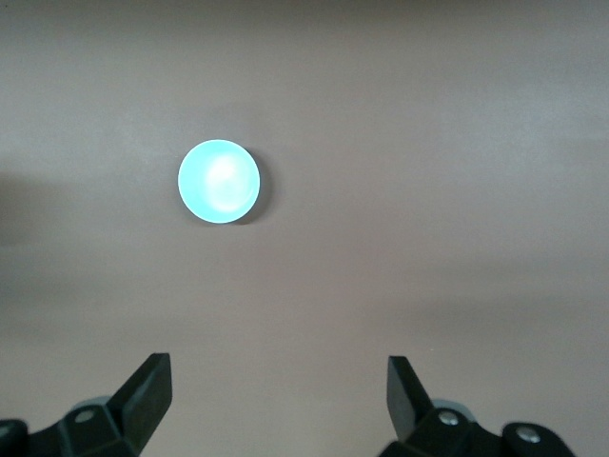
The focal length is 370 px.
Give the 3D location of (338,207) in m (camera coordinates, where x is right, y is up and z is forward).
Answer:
(0.048, 0.035, 0.569)

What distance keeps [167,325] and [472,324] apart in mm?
492

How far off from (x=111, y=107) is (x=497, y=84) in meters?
0.584

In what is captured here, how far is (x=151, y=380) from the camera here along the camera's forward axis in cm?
13.1

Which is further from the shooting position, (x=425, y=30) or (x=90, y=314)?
(x=90, y=314)

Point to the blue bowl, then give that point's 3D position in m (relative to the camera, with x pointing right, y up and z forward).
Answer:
(219, 181), at (-0.134, 0.074, 0.564)

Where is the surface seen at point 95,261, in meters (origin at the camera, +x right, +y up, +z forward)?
(-0.345, -0.051, 0.598)

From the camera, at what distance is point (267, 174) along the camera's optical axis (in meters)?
0.569

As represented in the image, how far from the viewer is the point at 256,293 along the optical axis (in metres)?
0.591

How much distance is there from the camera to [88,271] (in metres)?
0.600

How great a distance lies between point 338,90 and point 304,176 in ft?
0.450

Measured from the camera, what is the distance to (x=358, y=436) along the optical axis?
2.010 ft

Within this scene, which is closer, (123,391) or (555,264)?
(123,391)

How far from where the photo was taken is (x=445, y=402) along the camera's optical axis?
0.598 metres

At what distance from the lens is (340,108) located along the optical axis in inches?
21.74

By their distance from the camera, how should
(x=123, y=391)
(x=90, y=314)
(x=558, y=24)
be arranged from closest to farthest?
(x=123, y=391), (x=558, y=24), (x=90, y=314)

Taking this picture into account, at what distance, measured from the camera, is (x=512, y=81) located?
53.6cm

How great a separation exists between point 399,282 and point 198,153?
36.2cm
